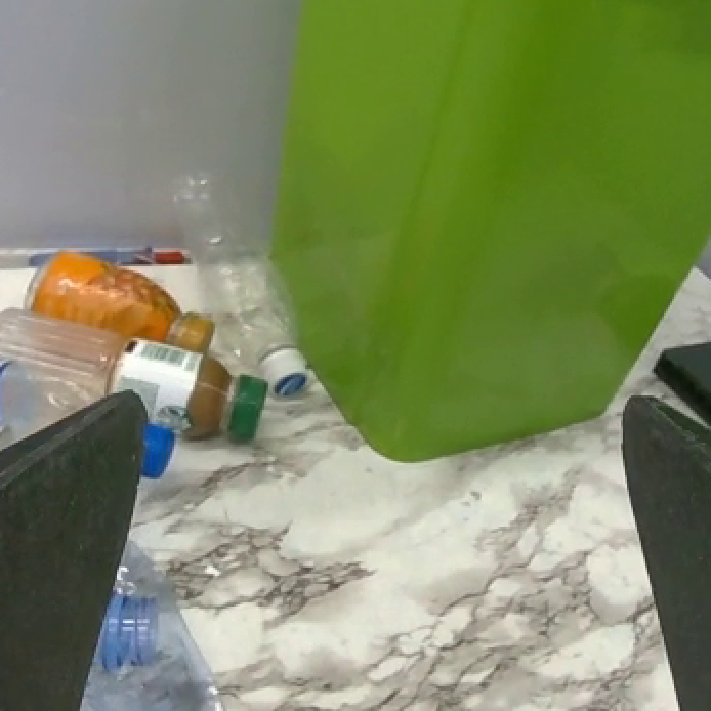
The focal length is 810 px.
**Question:** If the goal is to get the bin at <564, 31> farther from the photo's vertical midline, should I tap its left or right side?
**Answer:** Left

**Question:** To slide the bin at <564, 31> toward the centre of the photo, which side of it should you push on, right or left?
**Answer:** Right

**Question:** In the picture, is moving to the bottle at <76, 287> from the centre a move towards or away from the right edge?
**Answer:** Away from

